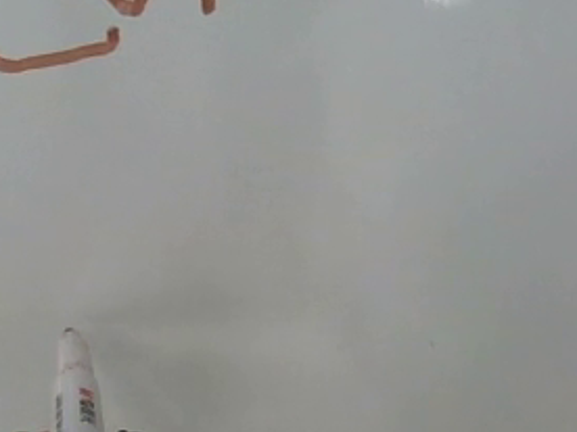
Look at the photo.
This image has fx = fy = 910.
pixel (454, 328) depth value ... 9.0 inches.
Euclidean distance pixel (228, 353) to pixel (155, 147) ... 2.2 inches.
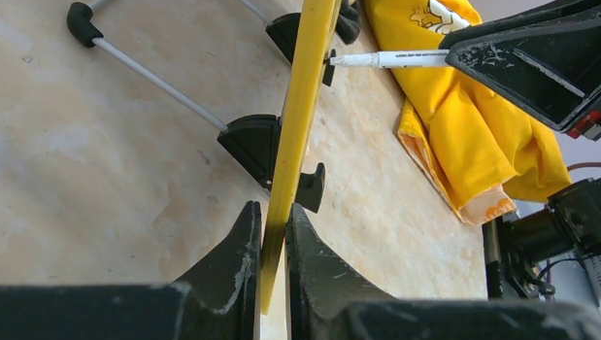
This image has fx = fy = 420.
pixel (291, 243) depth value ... 4.6 inches.
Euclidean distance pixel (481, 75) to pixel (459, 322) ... 9.8 inches.
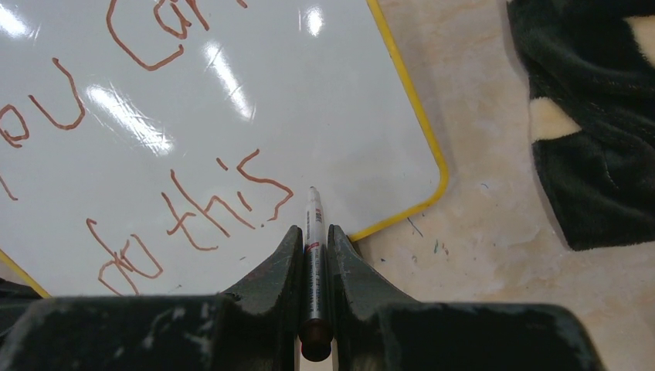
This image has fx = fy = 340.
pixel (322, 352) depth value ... 3.5 inches.
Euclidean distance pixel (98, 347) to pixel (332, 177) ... 8.6 inches.
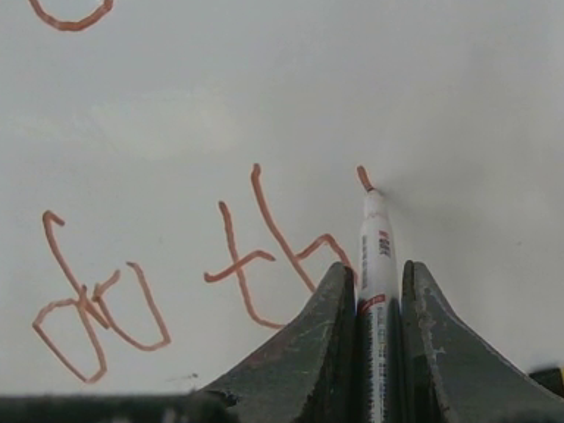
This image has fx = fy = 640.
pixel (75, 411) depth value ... 1.5 inches.
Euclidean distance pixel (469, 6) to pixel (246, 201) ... 4.1 inches.
